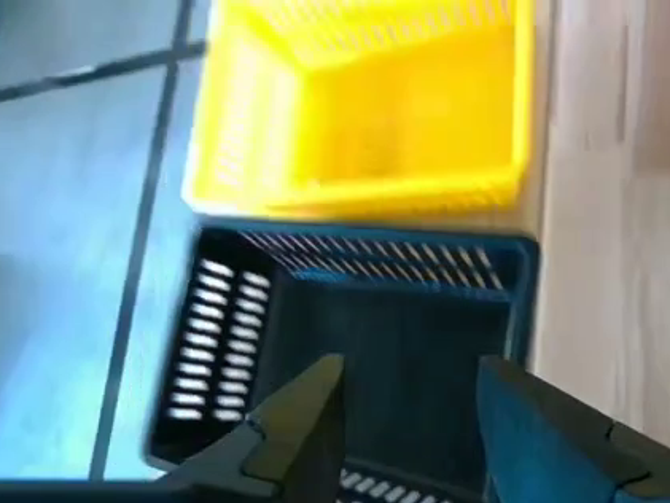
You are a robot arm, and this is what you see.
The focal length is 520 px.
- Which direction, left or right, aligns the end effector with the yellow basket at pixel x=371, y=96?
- left
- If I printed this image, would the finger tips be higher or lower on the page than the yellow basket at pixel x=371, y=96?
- lower
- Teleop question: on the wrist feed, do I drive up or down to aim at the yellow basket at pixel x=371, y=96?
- up
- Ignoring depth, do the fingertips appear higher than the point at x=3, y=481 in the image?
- yes
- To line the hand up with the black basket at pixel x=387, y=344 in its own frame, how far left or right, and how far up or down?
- left 0.2 inches / down 1.9 inches
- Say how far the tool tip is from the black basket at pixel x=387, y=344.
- 4.9 inches
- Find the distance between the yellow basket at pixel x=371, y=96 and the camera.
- 12.9 inches
